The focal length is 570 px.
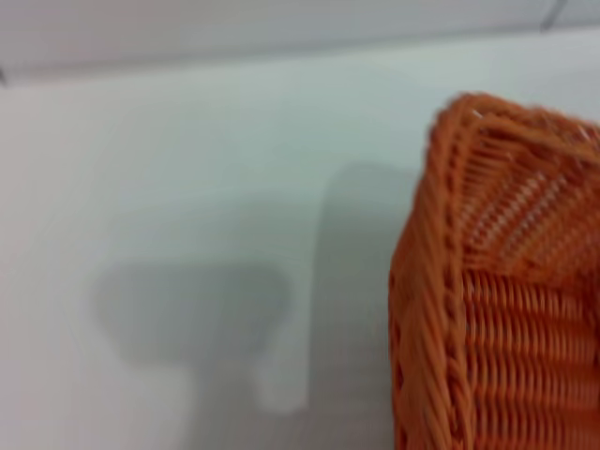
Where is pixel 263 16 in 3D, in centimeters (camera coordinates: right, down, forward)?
(-2.1, -15.2, 41.3)

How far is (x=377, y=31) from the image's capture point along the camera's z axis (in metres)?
0.449

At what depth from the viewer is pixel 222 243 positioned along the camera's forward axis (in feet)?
1.181

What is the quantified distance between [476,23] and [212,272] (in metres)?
0.302

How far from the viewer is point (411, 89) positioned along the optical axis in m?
0.442

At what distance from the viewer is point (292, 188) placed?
386mm

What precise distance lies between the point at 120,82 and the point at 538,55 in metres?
0.335

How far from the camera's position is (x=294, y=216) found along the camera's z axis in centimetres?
37.6

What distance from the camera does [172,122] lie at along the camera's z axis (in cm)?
39.8

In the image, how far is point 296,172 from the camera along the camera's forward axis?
39.3 centimetres

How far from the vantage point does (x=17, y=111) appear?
38.6 centimetres

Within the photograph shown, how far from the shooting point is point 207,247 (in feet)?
1.171

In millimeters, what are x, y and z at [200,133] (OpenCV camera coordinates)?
(-65, -65, 396)

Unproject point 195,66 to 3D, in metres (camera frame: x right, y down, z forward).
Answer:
(-0.073, -0.119, 0.424)

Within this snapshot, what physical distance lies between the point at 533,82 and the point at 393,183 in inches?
6.39

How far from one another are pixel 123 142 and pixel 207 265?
0.106m

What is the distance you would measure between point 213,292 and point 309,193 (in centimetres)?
9.6

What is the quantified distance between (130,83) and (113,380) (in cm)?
20.9

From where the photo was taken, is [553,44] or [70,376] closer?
[70,376]
